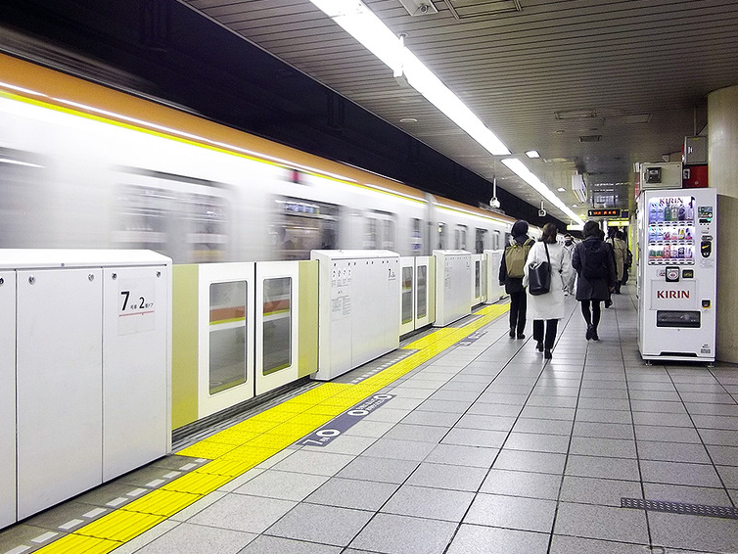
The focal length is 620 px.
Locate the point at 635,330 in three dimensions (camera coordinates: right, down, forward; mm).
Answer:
(4127, 825, 9544)

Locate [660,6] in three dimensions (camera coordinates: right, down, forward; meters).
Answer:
(2.13, -1.98, 4.53)

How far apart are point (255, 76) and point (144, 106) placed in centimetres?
269

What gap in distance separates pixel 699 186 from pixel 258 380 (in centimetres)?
545

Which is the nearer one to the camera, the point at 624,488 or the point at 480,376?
the point at 624,488

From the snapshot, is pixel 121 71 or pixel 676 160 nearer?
pixel 121 71

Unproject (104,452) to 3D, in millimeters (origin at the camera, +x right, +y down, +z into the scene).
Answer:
(-1398, 928, 3286)

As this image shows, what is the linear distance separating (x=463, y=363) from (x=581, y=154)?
6.05 m

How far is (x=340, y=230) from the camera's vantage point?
683 cm

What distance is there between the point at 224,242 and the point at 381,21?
200 cm

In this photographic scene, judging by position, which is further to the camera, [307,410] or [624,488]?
[307,410]

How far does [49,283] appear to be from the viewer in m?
2.97

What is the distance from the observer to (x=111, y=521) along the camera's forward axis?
2912mm

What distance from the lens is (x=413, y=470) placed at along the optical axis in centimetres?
356

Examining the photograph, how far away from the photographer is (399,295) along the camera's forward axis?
7624 millimetres

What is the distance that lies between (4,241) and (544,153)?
9.60 m

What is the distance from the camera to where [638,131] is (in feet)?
29.9

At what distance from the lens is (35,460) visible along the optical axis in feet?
9.47

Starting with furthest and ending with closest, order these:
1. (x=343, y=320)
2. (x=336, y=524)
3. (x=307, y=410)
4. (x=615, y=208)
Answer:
(x=615, y=208), (x=343, y=320), (x=307, y=410), (x=336, y=524)

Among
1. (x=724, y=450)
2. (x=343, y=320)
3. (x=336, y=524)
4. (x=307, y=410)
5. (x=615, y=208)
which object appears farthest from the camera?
(x=615, y=208)

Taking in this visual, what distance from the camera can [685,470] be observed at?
3.49 meters

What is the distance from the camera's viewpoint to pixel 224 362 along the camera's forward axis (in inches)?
180

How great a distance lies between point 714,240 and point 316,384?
172 inches
